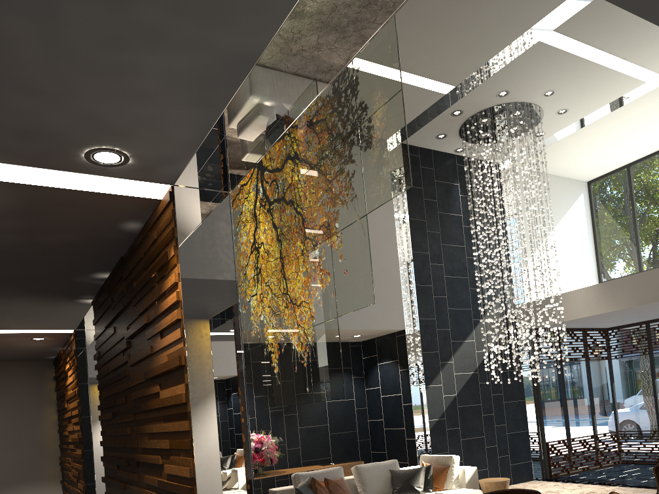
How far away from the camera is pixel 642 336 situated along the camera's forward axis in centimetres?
1090

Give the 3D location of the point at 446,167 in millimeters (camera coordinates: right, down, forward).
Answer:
(2051, -1343, 10490)

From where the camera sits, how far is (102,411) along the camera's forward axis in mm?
4932

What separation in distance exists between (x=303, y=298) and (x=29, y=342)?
4.63m

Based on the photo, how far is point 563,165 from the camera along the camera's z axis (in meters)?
11.6

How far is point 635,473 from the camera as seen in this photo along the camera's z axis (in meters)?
9.46

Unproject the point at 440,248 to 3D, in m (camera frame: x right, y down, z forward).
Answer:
(1.89, 0.05, 9.90)

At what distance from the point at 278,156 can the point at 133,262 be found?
1.63 metres

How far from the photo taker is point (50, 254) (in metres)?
3.91

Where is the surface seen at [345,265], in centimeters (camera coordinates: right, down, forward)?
(11, 13, 386)

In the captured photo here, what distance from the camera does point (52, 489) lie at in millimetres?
8191

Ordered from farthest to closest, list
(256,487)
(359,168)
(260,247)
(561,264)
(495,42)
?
(561,264)
(256,487)
(495,42)
(260,247)
(359,168)

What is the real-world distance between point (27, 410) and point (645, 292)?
970 cm

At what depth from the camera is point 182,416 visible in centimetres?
278

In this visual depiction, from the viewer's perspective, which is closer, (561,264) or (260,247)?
(260,247)

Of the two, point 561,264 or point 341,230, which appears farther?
point 561,264

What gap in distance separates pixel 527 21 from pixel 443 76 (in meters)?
1.25

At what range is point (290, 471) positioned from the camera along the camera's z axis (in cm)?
792

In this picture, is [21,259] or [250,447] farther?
[21,259]

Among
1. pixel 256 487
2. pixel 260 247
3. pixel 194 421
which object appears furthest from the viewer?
pixel 256 487

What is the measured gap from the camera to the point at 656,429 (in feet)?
34.1

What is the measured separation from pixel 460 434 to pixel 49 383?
6.71 metres

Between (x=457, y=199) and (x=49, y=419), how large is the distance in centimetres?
774
